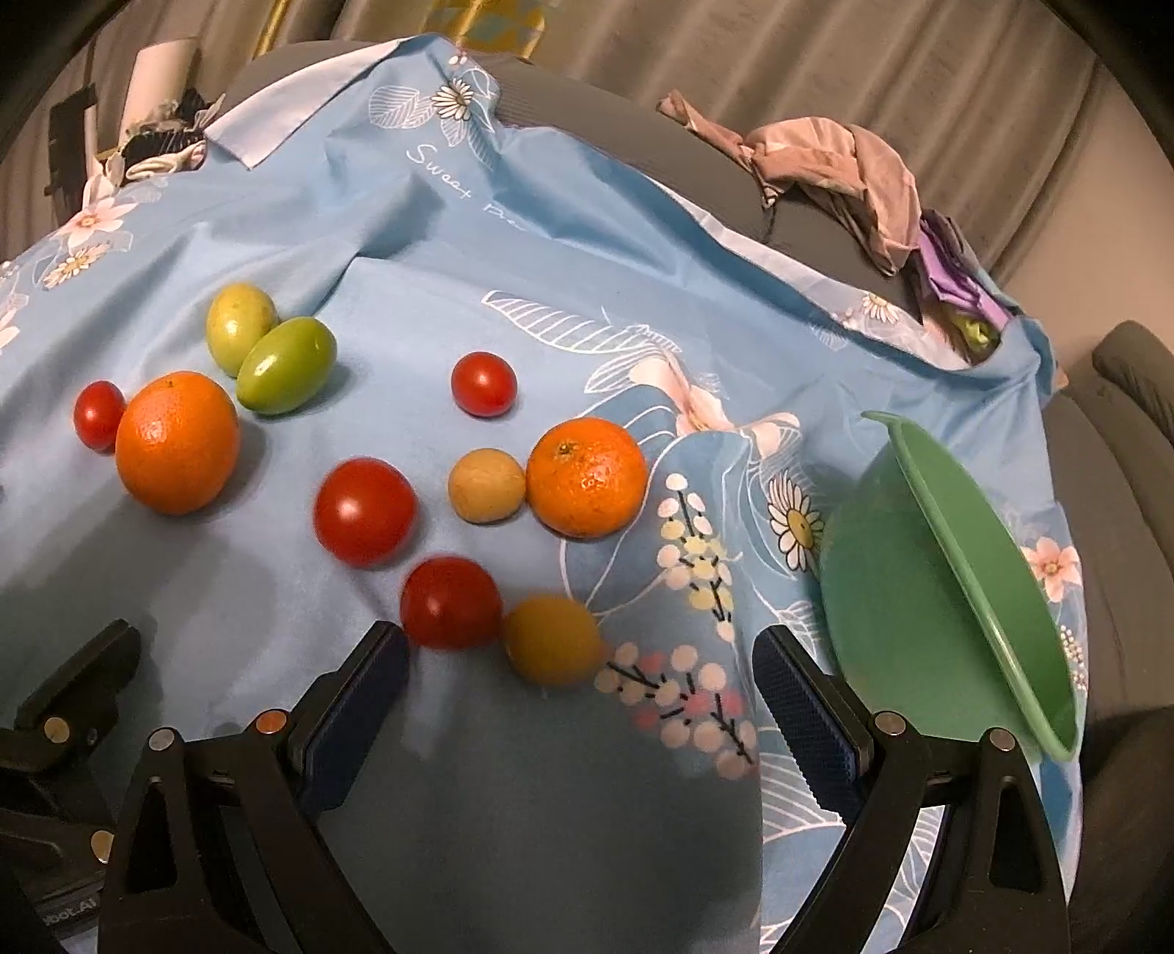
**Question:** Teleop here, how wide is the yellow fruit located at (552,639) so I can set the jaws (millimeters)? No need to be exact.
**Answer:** 25 mm

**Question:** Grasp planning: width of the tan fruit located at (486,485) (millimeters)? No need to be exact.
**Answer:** 26 mm

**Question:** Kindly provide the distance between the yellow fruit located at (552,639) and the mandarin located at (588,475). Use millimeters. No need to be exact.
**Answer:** 54 mm

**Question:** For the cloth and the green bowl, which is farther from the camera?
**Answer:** The cloth

